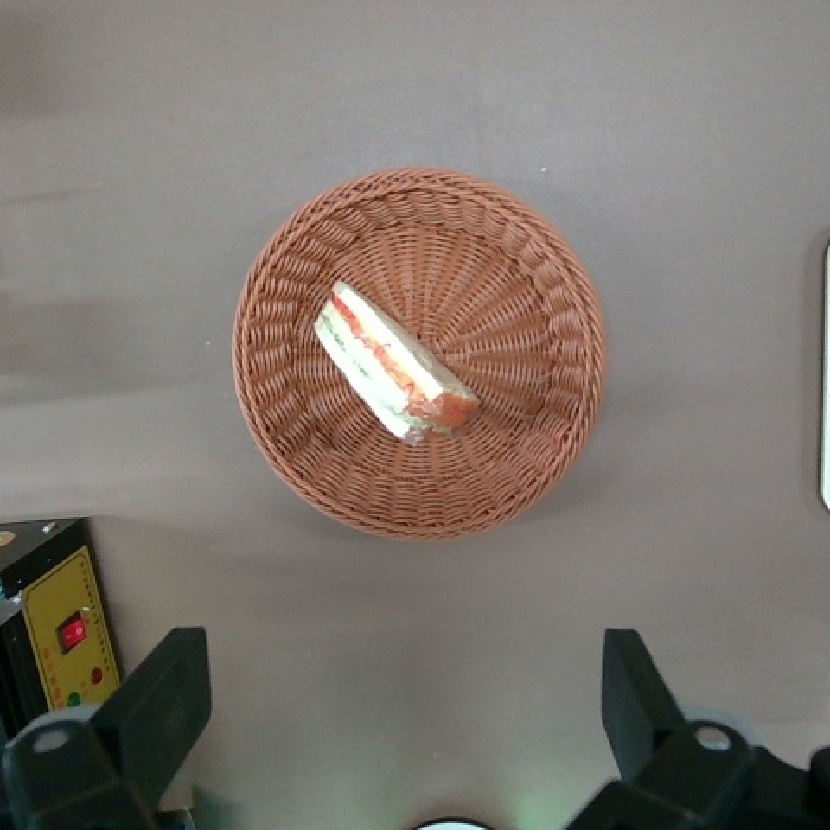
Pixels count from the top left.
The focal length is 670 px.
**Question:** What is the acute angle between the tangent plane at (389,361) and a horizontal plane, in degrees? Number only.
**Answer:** 43

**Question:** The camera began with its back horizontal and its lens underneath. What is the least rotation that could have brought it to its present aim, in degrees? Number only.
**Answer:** 14

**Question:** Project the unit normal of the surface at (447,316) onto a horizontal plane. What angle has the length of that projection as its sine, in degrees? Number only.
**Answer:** 3

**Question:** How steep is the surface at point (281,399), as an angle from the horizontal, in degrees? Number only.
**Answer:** 59

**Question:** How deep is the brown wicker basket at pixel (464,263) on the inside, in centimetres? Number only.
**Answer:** 4.4

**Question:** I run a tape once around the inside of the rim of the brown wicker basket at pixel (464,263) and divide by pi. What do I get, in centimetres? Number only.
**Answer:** 27.4

